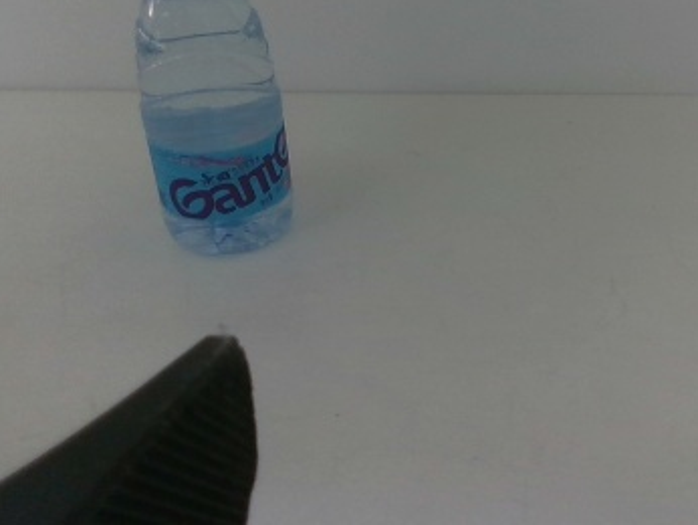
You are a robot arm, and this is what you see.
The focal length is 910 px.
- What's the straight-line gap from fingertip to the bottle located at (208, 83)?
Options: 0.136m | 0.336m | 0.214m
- 0.336m
